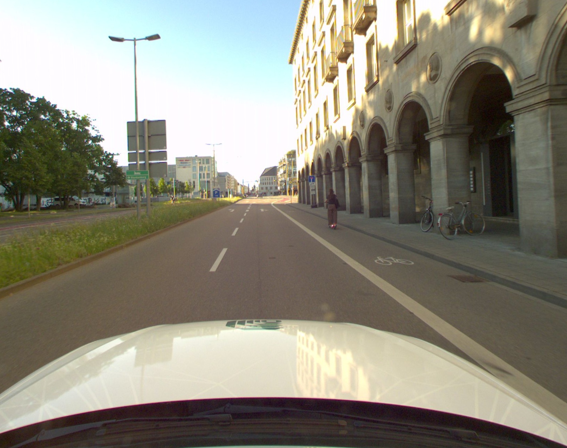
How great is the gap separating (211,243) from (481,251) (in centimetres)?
705

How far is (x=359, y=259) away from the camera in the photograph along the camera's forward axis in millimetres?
8058

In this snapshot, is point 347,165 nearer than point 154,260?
No

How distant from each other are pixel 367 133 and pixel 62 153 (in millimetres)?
39157

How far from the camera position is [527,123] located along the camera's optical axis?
24.8 ft

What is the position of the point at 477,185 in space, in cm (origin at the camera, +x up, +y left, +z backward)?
(164, -793, -1497)

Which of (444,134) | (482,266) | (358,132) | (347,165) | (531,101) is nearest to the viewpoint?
(482,266)

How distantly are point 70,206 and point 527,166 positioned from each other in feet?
188

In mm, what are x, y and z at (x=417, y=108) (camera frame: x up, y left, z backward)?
(4436, -5080, -13356)

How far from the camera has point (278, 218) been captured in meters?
21.2

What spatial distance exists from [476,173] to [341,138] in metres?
8.89

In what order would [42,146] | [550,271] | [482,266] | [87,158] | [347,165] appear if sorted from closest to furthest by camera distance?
[550,271], [482,266], [347,165], [42,146], [87,158]

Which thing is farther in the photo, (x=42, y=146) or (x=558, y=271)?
(x=42, y=146)

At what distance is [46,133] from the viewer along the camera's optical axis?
127 feet

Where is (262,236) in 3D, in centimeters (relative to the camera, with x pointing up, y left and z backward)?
(-42, 81, -1216)

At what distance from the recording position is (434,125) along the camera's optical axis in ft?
36.7

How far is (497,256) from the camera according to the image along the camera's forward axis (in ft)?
24.9

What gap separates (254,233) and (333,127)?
14.0 meters

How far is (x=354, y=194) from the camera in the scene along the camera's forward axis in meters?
21.6

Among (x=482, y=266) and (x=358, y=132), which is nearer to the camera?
(x=482, y=266)

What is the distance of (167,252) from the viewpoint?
8780 mm

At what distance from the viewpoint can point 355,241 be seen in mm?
11140

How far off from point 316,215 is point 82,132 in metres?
39.3
